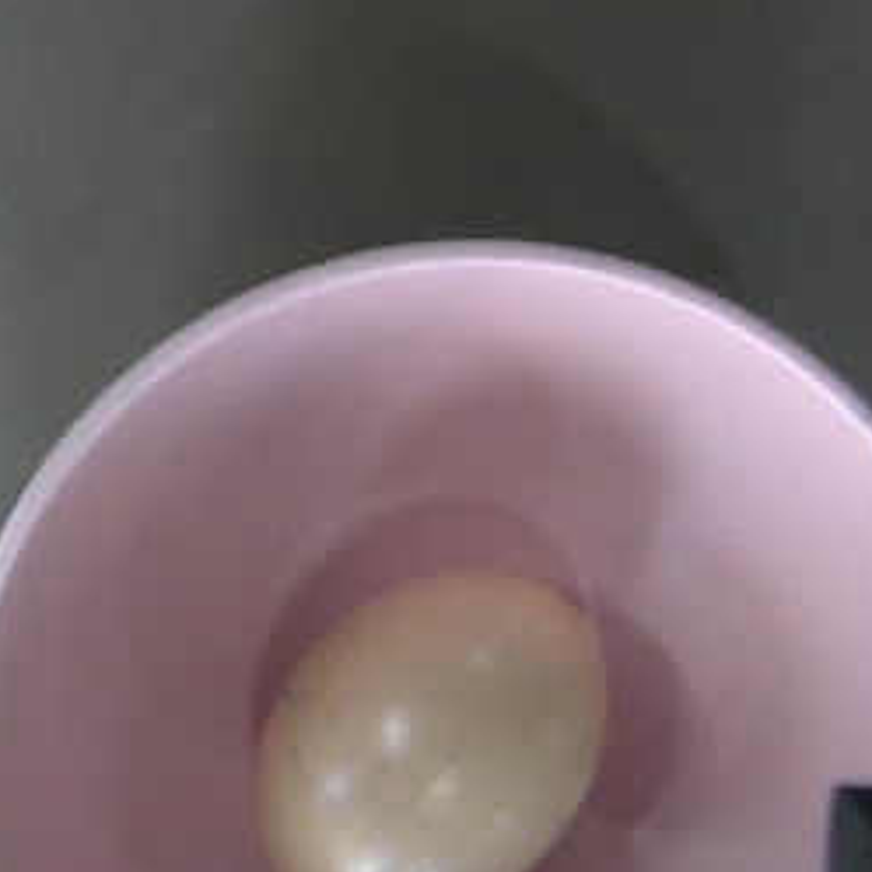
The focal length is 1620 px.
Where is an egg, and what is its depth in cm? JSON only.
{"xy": [432, 740], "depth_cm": 22.6}
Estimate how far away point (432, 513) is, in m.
0.25
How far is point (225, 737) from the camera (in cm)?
25.2
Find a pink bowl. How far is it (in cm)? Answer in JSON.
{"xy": [572, 418], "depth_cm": 23.9}
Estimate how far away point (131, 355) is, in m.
0.26
